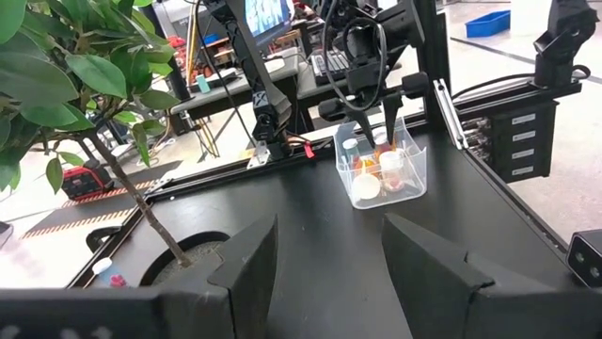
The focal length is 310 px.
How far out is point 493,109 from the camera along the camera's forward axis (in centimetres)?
63.3

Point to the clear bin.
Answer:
(413, 161)

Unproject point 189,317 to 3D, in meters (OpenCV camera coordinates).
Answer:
(-0.016, 0.020, 0.042)

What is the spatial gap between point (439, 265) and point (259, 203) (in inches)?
22.54

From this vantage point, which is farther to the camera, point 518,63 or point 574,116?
point 518,63

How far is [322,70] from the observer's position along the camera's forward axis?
106.8 centimetres

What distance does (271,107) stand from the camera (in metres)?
0.662

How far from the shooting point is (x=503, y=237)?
38.3cm

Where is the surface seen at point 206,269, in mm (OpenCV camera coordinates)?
(-21, 21, 65)

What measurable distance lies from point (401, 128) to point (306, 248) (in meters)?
0.291

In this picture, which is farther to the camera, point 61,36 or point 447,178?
point 447,178

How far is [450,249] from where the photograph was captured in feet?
0.250

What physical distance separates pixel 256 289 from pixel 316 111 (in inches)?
39.49

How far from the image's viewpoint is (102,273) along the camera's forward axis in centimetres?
50.2

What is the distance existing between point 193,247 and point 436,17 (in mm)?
581

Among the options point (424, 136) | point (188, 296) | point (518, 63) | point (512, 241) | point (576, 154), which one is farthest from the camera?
point (518, 63)

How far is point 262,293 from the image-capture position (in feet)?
0.272

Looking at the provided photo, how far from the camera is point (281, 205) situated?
0.596 metres
